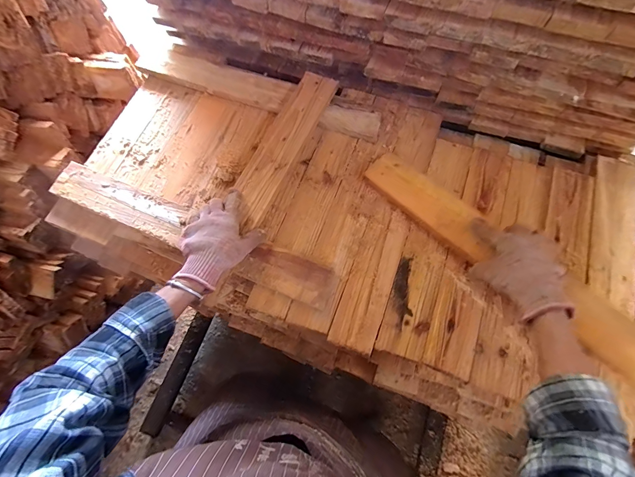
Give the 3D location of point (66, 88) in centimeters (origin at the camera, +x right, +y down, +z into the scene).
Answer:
(-54.0, -32.2, 67.0)

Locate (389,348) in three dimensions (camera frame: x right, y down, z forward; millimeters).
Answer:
(111, 170, 471)

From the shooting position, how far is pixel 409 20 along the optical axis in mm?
473

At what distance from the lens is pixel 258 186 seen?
0.54m

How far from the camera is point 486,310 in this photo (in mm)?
483

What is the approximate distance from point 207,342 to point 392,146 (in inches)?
41.95

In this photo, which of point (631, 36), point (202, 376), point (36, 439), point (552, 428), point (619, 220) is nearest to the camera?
point (36, 439)

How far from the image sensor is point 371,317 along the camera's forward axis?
48.8 cm

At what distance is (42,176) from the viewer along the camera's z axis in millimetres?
663

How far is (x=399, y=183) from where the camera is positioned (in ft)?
1.76

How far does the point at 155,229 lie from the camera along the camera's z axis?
54.6 centimetres

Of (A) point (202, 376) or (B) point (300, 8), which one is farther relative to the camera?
(A) point (202, 376)

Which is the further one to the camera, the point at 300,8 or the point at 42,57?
the point at 42,57

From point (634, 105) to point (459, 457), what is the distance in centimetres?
115.2

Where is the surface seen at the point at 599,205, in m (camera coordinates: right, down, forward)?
(0.499, -0.058, 0.539)

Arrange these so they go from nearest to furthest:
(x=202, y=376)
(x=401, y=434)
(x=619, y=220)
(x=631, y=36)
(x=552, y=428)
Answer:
(x=552, y=428) → (x=631, y=36) → (x=619, y=220) → (x=401, y=434) → (x=202, y=376)

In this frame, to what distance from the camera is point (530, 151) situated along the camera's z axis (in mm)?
633

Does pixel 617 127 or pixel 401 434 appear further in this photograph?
pixel 401 434

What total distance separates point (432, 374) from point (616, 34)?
53.4 cm

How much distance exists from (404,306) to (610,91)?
47.1 cm

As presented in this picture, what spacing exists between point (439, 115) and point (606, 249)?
1.229 ft

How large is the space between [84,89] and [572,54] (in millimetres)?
927

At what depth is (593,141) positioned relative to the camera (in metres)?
0.59
